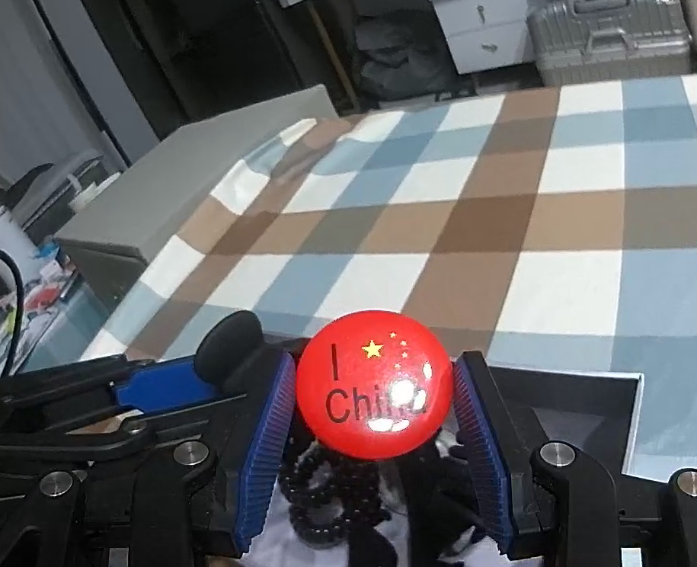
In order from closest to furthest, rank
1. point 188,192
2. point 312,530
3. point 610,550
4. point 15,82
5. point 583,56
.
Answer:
1. point 610,550
2. point 312,530
3. point 188,192
4. point 583,56
5. point 15,82

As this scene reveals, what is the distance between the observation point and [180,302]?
16.35 inches

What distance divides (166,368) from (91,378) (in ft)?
0.107

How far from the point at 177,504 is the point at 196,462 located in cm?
1.1

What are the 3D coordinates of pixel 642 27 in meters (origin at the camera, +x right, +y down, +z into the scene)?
(0.787, -0.675, 0.940)

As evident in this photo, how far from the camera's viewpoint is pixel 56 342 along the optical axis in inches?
30.12

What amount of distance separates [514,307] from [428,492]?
129mm

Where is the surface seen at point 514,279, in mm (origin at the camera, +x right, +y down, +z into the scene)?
(96, -1, 261)

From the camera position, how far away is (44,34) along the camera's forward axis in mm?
2391

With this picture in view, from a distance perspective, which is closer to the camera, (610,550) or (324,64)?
(610,550)

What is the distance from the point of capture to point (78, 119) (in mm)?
2844

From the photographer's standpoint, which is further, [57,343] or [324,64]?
[324,64]

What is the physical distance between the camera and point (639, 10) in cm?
91.2

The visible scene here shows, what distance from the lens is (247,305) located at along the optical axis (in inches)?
14.31

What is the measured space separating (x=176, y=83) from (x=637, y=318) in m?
2.648

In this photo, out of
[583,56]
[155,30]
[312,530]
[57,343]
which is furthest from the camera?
[155,30]

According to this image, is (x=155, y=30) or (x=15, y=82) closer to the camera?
(x=155, y=30)

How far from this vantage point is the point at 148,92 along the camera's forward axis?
97.93 inches

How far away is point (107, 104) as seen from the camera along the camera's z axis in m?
2.696

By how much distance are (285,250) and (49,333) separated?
635mm

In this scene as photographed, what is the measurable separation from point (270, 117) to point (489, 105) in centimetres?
29.8

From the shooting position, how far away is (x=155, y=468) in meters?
0.075

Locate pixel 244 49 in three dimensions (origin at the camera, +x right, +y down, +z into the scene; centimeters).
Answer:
(-48.0, -103.4, 188.8)
